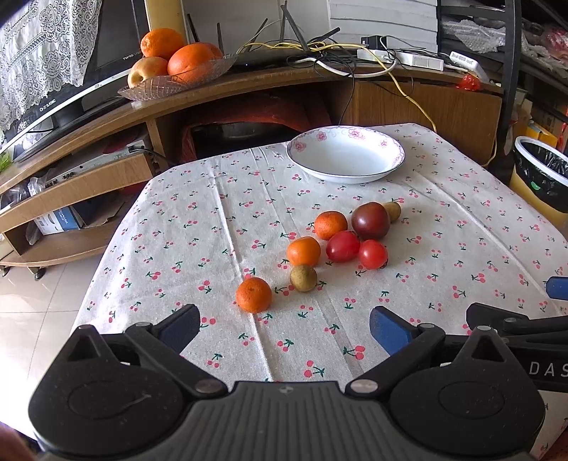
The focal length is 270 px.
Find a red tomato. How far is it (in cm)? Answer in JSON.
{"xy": [342, 248], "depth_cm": 24.4}
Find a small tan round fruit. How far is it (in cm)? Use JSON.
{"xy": [302, 276], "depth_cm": 21.9}
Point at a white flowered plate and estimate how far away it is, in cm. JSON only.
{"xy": [344, 154], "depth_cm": 40.4}
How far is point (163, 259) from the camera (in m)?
0.274
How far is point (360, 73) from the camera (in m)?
0.403
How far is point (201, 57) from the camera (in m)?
0.336
